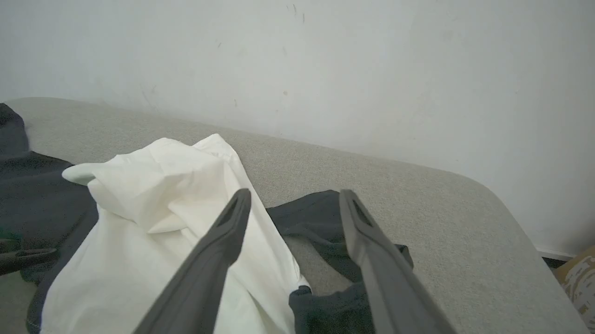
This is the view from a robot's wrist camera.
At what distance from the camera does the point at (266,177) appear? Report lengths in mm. 330 mm
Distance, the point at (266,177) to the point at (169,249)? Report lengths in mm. 149 mm
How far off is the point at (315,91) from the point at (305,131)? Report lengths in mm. 109 mm
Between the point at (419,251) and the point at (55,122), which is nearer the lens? the point at (419,251)
